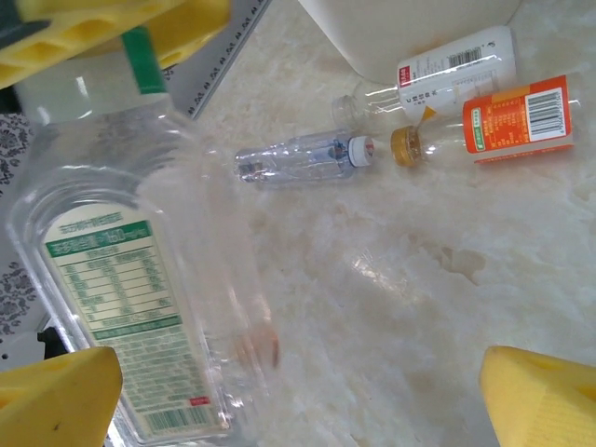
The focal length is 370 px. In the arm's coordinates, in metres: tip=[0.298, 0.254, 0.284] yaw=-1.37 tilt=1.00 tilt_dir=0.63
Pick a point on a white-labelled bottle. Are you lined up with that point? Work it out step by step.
White-labelled bottle: at (455, 58)
Spot straight below the gripper: (477, 382)
Offset right in the image ≈ 0.044 m, after correcting for the viewing angle (in raw pixels, the point is left of the landing spot)
Offset up in the image ≈ 0.270 m
Image right, in the arm's axes = (cos(yaw), sin(yaw)) = (cos(-1.37), sin(-1.37)) = (0.199, -0.980)
Image up, in the arm's axes = (-sin(yaw), cos(yaw)) = (0.980, 0.199)
Move = offset right × image right + offset up × image up = 0.044 × (0.199, -0.980) + 0.270 × (0.980, 0.199) = (0.273, 0.011) m
Target = tip + move = (0.298, 0.254) + (0.273, 0.011) = (0.571, 0.265) m
Length of the move = √(0.273² + 0.011²) = 0.273 m
Lined up (within 0.02 m)? 0.273 ≥ 0.02, so no
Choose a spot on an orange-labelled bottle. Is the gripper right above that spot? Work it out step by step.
Orange-labelled bottle: at (517, 119)
Spot straight below the gripper: (477, 382)
Offset right in the image ≈ 0.075 m
Offset up in the image ≈ 0.194 m
Image right, in the arm's axes = (cos(yaw), sin(yaw)) = (cos(-1.37), sin(-1.37)) = (0.199, -0.980)
Image up, in the arm's axes = (-sin(yaw), cos(yaw)) = (0.980, 0.199)
Move = offset right × image right + offset up × image up = 0.075 × (0.199, -0.980) + 0.194 × (0.980, 0.199) = (0.205, -0.035) m
Target = tip + move = (0.298, 0.254) + (0.205, -0.035) = (0.503, 0.219) m
Length of the move = √(0.205² + (-0.035)²) = 0.208 m
Lined up (within 0.02 m)? 0.208 ≥ 0.02, so no
